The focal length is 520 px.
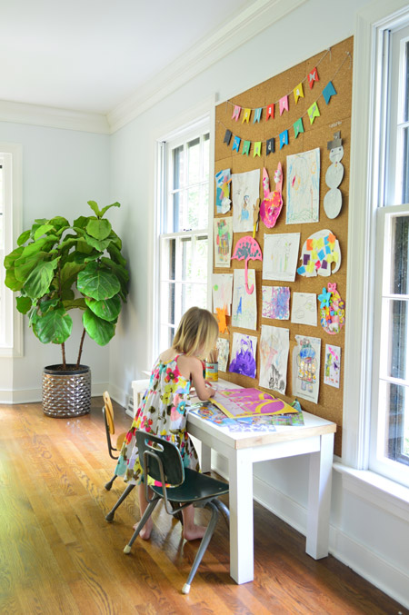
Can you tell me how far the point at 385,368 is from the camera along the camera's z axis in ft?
7.18

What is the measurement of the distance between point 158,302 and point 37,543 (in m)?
2.19

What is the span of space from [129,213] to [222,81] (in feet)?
6.00

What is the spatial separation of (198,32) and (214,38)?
11 centimetres

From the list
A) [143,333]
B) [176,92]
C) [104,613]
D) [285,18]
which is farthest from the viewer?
[143,333]

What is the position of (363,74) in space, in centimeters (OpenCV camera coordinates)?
(65, -96, 216)

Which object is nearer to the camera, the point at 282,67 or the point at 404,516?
the point at 404,516

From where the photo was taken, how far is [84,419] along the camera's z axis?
459 centimetres

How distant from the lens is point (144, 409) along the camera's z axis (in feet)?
8.22

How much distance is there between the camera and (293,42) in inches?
103

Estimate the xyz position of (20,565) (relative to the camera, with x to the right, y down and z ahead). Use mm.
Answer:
(-800, 1122, 2281)

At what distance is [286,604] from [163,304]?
261 centimetres

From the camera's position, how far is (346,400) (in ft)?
7.57

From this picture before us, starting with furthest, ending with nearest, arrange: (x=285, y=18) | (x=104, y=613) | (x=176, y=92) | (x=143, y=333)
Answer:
(x=143, y=333), (x=176, y=92), (x=285, y=18), (x=104, y=613)

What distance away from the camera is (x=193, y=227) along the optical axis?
384 cm

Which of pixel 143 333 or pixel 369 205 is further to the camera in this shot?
pixel 143 333

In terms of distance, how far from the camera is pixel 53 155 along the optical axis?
16.7ft

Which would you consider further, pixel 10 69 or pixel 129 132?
pixel 129 132

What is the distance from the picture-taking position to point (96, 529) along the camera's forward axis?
2.61 meters

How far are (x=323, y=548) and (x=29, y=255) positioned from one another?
330 centimetres

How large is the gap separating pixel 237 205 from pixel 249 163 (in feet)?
0.84

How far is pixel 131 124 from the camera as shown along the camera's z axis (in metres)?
4.71

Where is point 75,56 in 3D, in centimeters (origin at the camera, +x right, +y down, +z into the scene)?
(-91, -177, 369)
